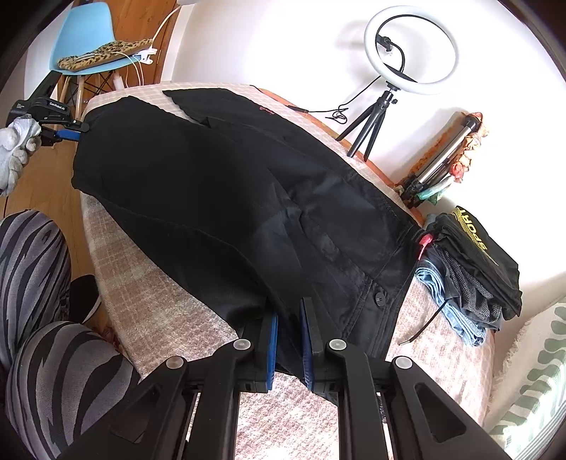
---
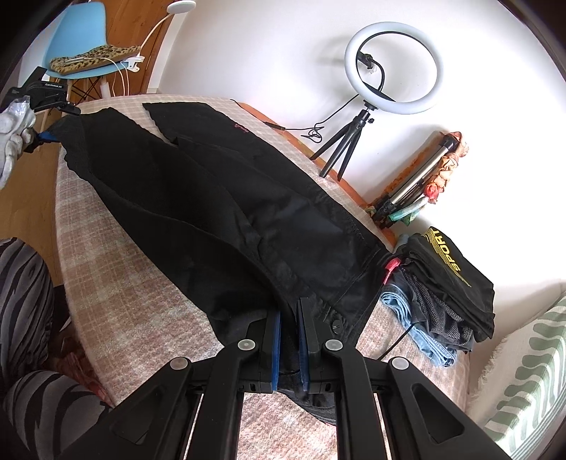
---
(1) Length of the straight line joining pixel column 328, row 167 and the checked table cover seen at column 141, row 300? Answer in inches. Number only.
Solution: 18.9
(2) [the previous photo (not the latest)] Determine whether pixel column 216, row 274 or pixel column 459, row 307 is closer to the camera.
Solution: pixel column 216, row 274
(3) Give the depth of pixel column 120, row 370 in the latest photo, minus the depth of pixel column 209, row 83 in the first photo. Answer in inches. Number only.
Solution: -16.4
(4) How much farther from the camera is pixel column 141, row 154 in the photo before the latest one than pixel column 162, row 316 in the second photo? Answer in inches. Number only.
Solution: 2.2
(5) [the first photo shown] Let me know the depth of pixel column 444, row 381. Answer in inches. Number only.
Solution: 8.5
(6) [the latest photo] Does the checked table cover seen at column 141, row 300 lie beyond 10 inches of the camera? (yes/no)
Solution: no
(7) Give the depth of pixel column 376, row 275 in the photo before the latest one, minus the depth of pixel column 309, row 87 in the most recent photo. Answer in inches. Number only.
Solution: -11.9
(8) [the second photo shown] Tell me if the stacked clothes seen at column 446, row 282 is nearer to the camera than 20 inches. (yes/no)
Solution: yes
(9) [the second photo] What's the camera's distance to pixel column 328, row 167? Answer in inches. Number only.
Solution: 20.0
